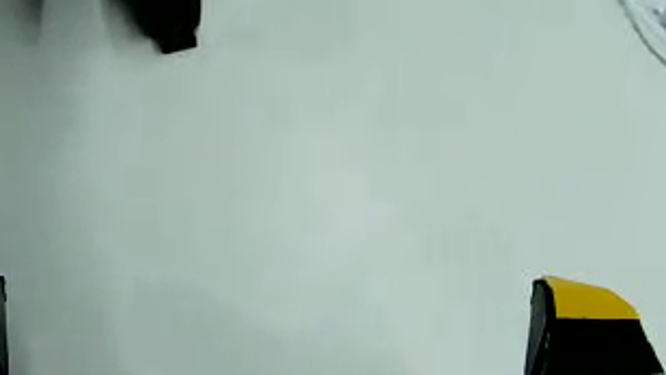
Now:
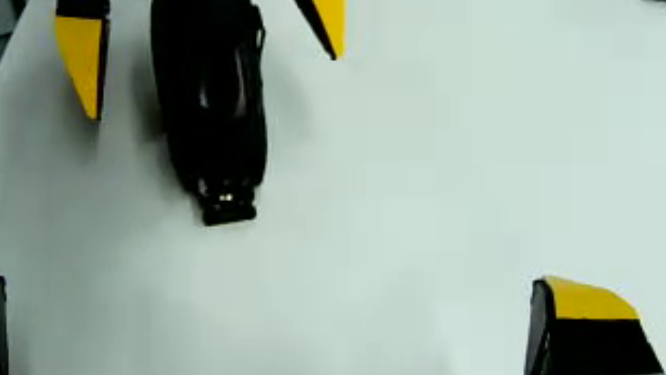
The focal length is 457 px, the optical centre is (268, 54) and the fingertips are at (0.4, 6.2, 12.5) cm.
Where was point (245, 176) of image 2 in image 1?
[187, 23]
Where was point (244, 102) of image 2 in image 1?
out of view
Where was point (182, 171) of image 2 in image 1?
[141, 20]
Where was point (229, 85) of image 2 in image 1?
out of view
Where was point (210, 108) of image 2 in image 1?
out of view
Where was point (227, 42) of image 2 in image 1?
out of view
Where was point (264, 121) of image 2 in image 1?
out of view
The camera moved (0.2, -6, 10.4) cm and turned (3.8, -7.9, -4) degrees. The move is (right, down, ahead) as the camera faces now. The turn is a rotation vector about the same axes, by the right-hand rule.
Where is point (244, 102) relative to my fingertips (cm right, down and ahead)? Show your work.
Same point in image 1: out of view, so can't triangulate
Estimated depth ≈ 18.5 cm
Right of the camera = (x - centre x) · depth / focal length = (244 - 268) · 18.5 / 457 = -1.0 cm
Down from the camera = (y - centre y) · depth / focal length = (102 - 54) · 18.5 / 457 = 1.9 cm
From the fingertips = (right, down, depth) - fingertips = (-1.0, 1.9, 18.5) - (0.4, 6.2, 12.5) = (-1.4, -4.3, 6.0) cm
Would closing now pinch that exact spot? no
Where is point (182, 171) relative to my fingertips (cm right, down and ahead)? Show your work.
Same point in image 1: (141, 20)
Lens distortion: small
Without the rotation = (141, 20) rotated by (-3.8, 7.9, 4) degrees = (209, 45)
Shift in y = 45 - 171 = -126 px
Pixels from centre = 45 - 54 = -9 px
Depth = (focal length · move down - pixels from centre · move ahead) / shift = (457 · (-6) - (-9) · 10.4) / (-126) = (-2742 - (-93.6)) / (-126) = -2648.4 / (-126) = 21.0 cm
Right of the camera ≈ -4.1 cm
Down from the camera ≈ 5.5 cm
From the fingertips = (right, down, depth) - fingertips = (-4.1, 5.5, 21.0) - (0.4, 6.2, 12.5) = (-4.5, -0.7, 8.5) cm
Would closing now pinch that exact spot? no
